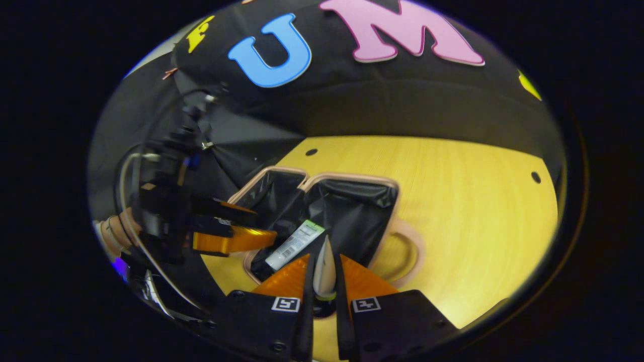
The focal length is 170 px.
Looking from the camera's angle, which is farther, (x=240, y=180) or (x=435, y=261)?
(x=240, y=180)

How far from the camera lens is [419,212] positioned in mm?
302

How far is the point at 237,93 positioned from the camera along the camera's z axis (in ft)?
1.767

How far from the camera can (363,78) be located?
1.157ft

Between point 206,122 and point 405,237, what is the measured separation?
98.5 cm

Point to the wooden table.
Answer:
(478,210)

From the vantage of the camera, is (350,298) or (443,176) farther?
(443,176)

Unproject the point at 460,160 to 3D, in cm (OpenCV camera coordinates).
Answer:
(40.5, -8.4, 34.2)

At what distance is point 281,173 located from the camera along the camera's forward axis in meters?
0.510

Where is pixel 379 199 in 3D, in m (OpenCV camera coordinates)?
(0.118, 0.034, 0.319)

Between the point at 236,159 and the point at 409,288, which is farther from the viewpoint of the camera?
the point at 236,159

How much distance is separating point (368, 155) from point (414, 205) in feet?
0.864

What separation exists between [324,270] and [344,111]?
0.548 metres

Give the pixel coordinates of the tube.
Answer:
[294,245]

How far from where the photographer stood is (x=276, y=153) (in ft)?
2.692

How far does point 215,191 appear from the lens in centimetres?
77.3

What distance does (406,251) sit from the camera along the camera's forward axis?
0.255m

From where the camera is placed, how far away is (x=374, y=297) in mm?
62

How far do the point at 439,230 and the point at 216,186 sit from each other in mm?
1004
